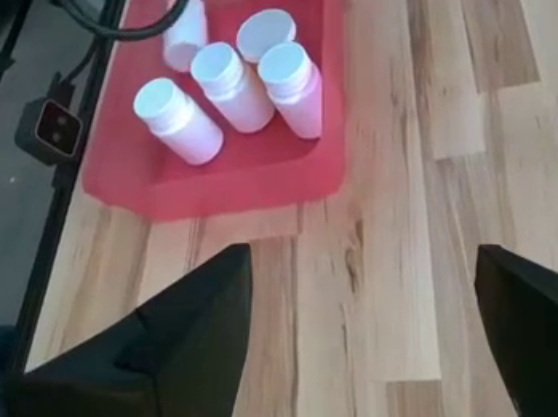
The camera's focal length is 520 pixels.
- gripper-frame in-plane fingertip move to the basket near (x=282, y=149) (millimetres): 44 left; 70 down
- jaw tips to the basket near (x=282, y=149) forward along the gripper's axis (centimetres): 29.6
